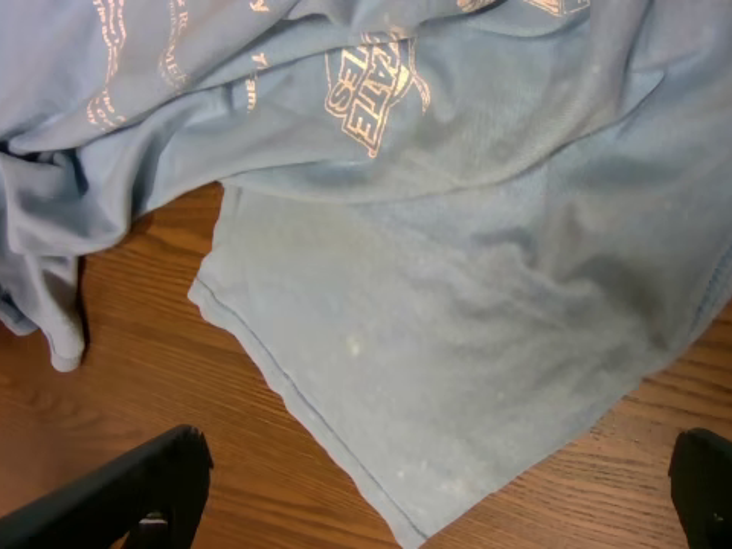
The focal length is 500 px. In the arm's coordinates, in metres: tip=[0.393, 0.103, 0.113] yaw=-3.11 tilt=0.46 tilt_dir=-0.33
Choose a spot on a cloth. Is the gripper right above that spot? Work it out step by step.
Cloth: at (520, 173)
Spot straight below the gripper: (564, 286)
Error right in the image ≈ -0.021 m
Error up in the image ≈ 0.045 m
Image right, in the arm's axes = (cos(yaw), sin(yaw)) = (cos(-3.11), sin(-3.11)) = (-1.000, -0.032)
Image up, in the arm's axes = (-sin(yaw), cos(yaw)) = (0.032, -1.000)
Move = error right × image right + error up × image up = -0.021 × (-1.000, -0.032) + 0.045 × (0.032, -1.000) = (0.022, -0.044) m
New position = tip + move = (0.393, 0.103) + (0.022, -0.044) = (0.415, 0.059) m
Length of the move = √(0.022² + (-0.044)²) = 0.049 m
Lined up (within 0.02 m)? 0.049 ≥ 0.02, so no
